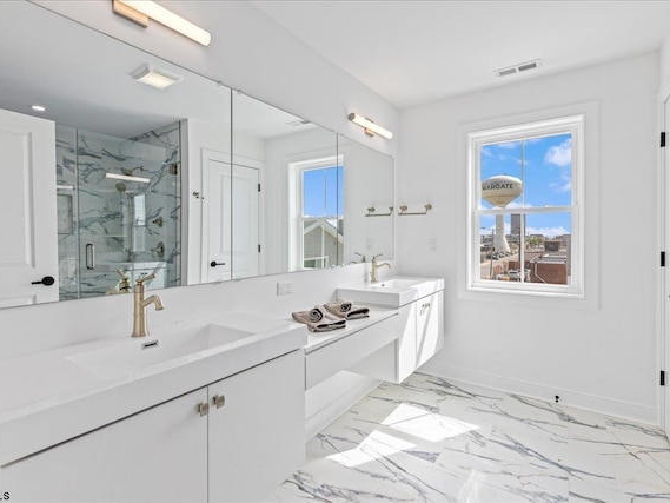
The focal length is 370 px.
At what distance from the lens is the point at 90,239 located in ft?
4.47

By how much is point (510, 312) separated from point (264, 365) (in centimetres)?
241

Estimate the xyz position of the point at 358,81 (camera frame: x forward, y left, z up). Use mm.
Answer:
(2960, -187, 1350)

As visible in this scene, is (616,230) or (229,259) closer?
(229,259)

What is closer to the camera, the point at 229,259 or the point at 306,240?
the point at 229,259

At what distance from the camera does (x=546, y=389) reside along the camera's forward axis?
9.68 ft

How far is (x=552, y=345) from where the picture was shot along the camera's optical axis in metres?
2.95

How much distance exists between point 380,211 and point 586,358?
6.41 ft

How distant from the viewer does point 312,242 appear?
8.28 ft

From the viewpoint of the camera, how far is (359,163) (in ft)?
9.76

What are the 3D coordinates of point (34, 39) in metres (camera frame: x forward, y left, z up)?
(1.24, 1.01, 0.71)

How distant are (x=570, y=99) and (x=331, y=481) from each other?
3.09 m

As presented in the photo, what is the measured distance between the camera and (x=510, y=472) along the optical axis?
2.05 metres

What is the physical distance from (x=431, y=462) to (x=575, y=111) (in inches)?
105

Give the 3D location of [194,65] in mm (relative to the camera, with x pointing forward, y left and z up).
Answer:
(1728, 654, 868)

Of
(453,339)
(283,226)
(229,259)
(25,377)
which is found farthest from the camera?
(453,339)

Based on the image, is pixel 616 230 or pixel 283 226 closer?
pixel 283 226

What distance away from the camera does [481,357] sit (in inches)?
127

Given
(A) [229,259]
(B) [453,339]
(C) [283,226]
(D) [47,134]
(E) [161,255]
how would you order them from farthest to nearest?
(B) [453,339], (C) [283,226], (A) [229,259], (E) [161,255], (D) [47,134]

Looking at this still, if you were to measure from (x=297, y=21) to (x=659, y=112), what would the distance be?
7.92 feet

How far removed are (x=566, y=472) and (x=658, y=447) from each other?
30.1 inches

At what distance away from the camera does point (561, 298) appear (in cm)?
291

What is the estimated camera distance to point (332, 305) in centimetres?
230
